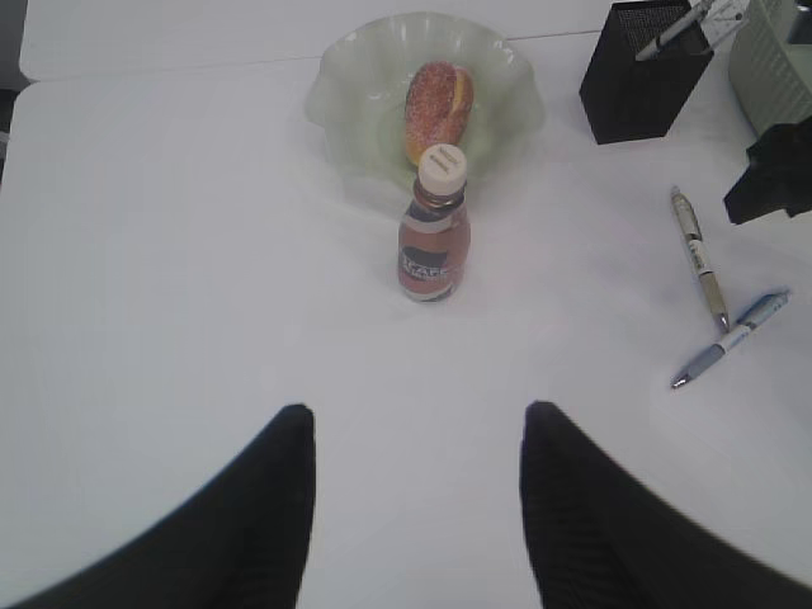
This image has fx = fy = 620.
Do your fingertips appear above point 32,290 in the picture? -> No.
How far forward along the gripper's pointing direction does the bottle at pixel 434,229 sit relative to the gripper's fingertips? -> 0.333 metres along the approach axis.
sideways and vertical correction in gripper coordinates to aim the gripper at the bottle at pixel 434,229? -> It's 0.016 metres right and 0.052 metres down in the gripper's frame.
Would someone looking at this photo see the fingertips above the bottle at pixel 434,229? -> No.
